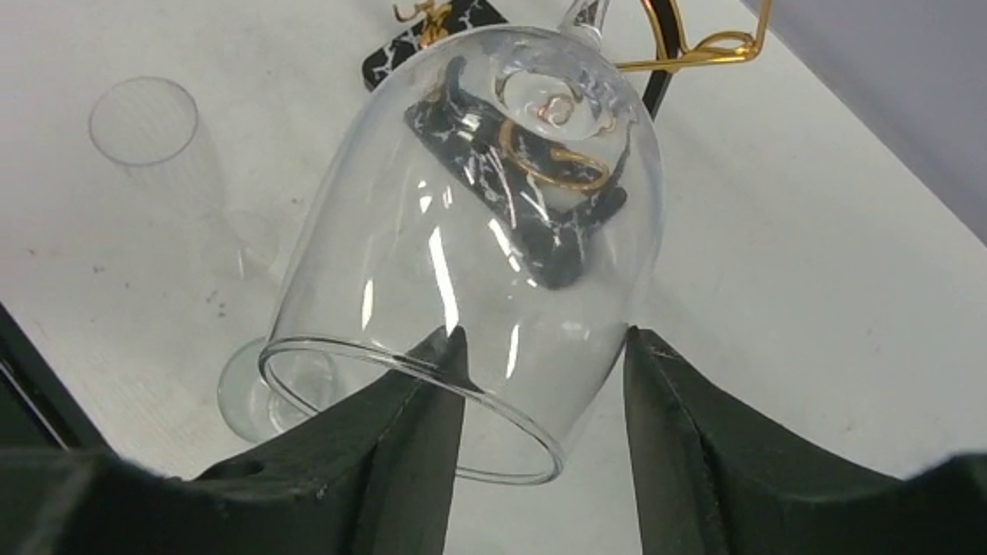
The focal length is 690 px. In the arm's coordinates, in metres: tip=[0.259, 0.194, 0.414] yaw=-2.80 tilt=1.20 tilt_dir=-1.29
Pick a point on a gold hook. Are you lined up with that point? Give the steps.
Gold hook: at (693, 56)
Where the gripper would land if it went straight down: (466, 448)
Offset right in the picture ≈ 0.099 m
Offset up in the picture ≈ 0.187 m
Picture right, in the arm's axes = (cos(yaw), sin(yaw)) = (cos(-2.80), sin(-2.80)) = (-0.942, -0.335)
Picture up, in the arm's axes = (-sin(yaw), cos(yaw)) = (0.335, -0.942)
Move = offset right · picture right + offset up · picture up = 0.099 · (-0.942, -0.335) + 0.187 · (0.335, -0.942) = (-0.031, -0.209) m
Target = tip + move = (0.259, 0.194) + (-0.031, -0.209) = (0.228, -0.015) m
Length of the move = √((-0.031)² + (-0.209)²) = 0.211 m
Lined up (within 0.02 m)? 0.211 ≥ 0.02, so no
